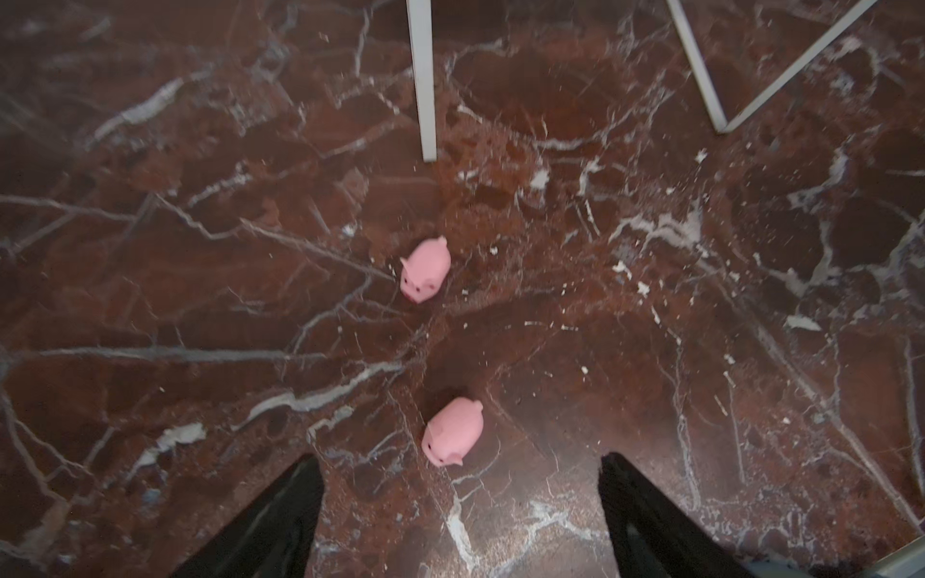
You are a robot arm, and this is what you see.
<question>How far should I advance the hand so its fingertips are level with the toy pig seen at x=454, y=428? Use a full sentence.</question>
<answer>The forward offset of the toy pig seen at x=454, y=428 from the gripper's fingertips along the gripper's pointing direction is 3.6 inches.</answer>
<question>State the lateral offset of the toy pig seen at x=454, y=428 with respect to the gripper tips. Use a full sentence.</question>
<answer>Measured left/right from the fingertips, the toy pig seen at x=454, y=428 sits 0.1 inches left.</answer>
